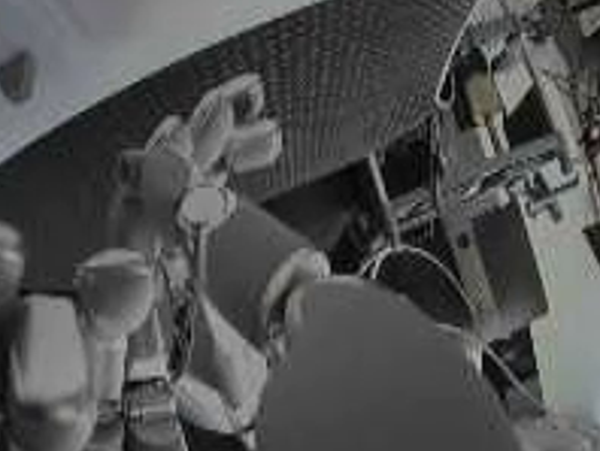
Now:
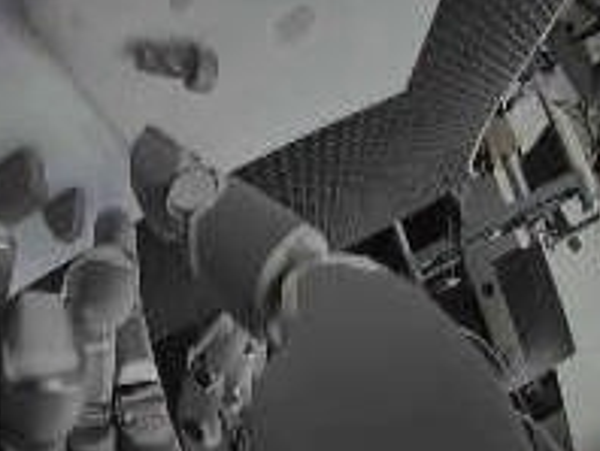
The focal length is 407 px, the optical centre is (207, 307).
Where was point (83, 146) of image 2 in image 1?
[31, 6]
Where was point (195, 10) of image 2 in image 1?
out of view
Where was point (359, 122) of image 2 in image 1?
[311, 20]
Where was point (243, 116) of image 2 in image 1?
out of view
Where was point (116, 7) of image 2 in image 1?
out of view
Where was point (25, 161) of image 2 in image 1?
out of view
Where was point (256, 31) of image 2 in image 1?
out of view
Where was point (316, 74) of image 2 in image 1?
out of view
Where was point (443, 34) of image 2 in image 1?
out of view
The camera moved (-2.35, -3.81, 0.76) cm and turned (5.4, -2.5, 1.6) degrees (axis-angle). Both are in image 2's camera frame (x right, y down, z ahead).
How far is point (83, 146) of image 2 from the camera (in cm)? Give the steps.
In image 1: (31, 6)
Lens distortion: too large to triangulate
Depth by eye ≈ 16.5 cm
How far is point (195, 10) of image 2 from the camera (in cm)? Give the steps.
In image 1: out of view, so can't triangulate
Depth by eye ≈ 12.3 cm
